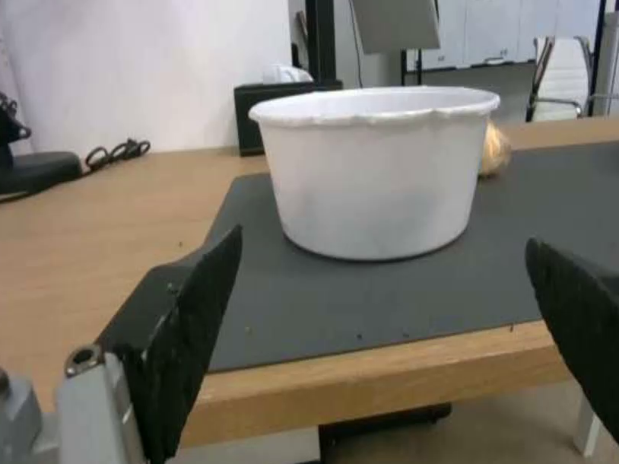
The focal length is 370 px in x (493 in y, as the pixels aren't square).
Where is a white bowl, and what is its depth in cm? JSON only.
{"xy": [372, 165], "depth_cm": 26.6}
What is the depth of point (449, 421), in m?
1.256
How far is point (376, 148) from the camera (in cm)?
26.1
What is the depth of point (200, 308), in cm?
9.7
